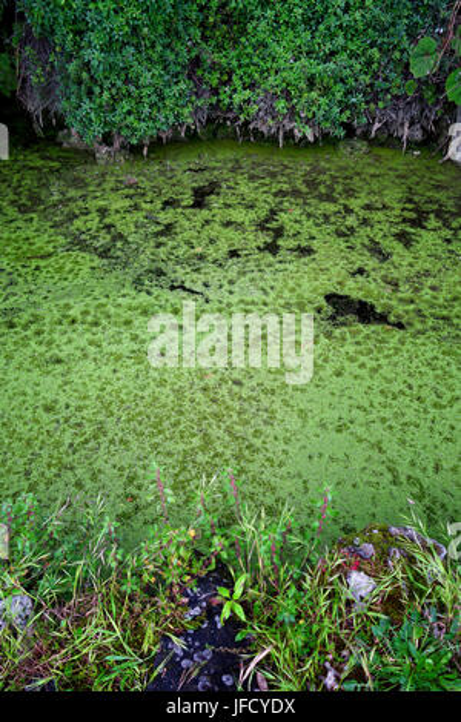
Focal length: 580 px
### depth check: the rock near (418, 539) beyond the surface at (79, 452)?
no

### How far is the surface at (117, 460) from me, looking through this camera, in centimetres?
~206.7 centimetres

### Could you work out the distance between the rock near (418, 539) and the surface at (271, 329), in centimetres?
~111.5 centimetres

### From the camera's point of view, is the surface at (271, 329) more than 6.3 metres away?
no

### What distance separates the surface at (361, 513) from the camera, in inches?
~76.2 inches

